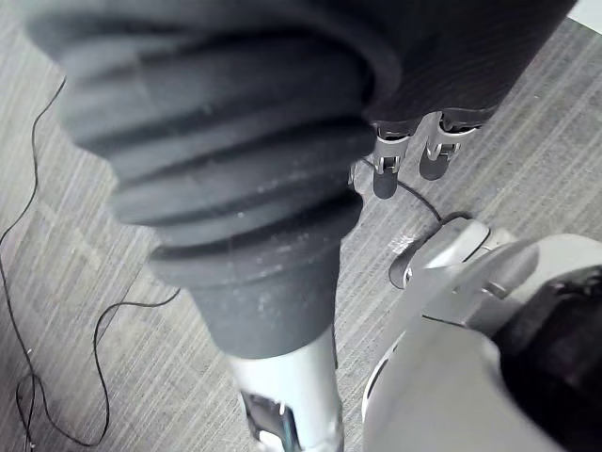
Q: What's the range from the camera to the spot at [229, 146]? Report lengths in cm. Number only.
A: 4.3
Q: By how much does the camera's distance to the spot at [569, 40] exceed its distance to the spot at [286, 197]? Report lengths in cm. Number only.
A: 44.9
Q: Where along the depth axis is the spot at [53, 313], counting from the camera? Report lengths in cm. Number only.
A: 88.3
Q: The spot at [31, 287] — depth? Report lengths in cm. Number only.
A: 89.0
Q: what is distance of the spot at [58, 248] to the camera
Report lengths in cm. Number only.
A: 85.2
